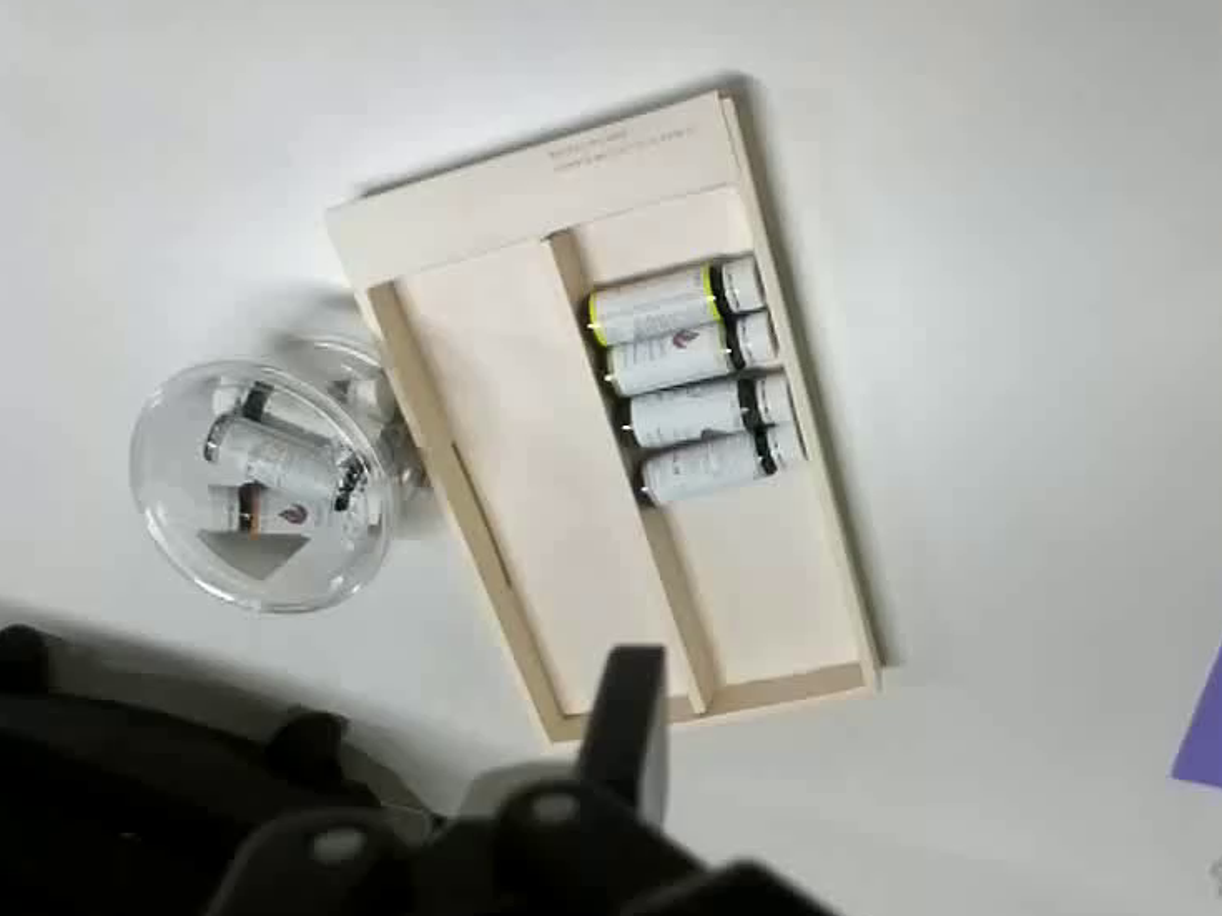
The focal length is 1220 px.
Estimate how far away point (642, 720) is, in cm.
13.5
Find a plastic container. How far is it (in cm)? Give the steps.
Pixel: (275, 434)
Opposite edges: (147, 528), (407, 432)
Size in the image = √((407 - 147)² + (528 - 432)²) = 277 px
Physical size ≈ 13.1 cm
Depth = focal length · physical size / size in the image = 1220 · 13.1 / 277 = 57.7 cm
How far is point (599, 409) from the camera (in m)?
0.571
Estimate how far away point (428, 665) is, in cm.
64.7
